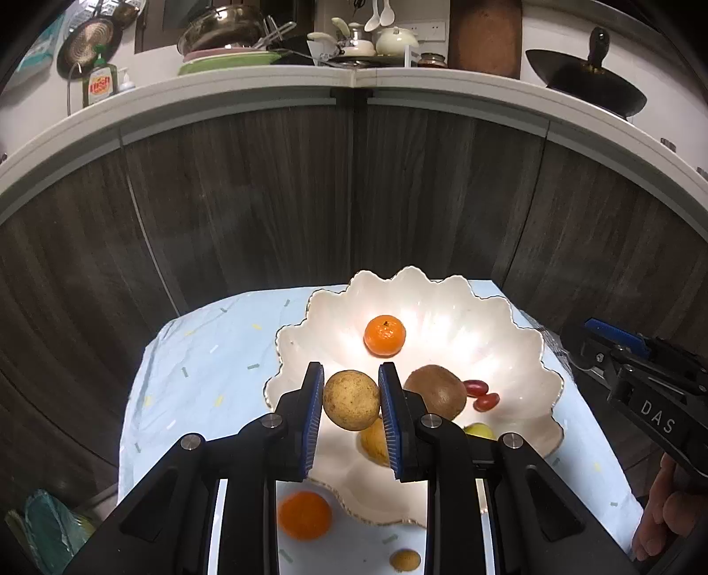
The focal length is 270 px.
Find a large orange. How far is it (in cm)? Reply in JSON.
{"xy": [384, 334], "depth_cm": 28.9}
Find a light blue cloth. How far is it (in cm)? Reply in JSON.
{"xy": [207, 366], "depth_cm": 28.8}
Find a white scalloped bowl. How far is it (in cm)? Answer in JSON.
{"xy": [468, 334], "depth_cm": 31.0}
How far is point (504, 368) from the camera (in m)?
0.27
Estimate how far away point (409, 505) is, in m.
0.17
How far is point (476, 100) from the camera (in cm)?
30.1
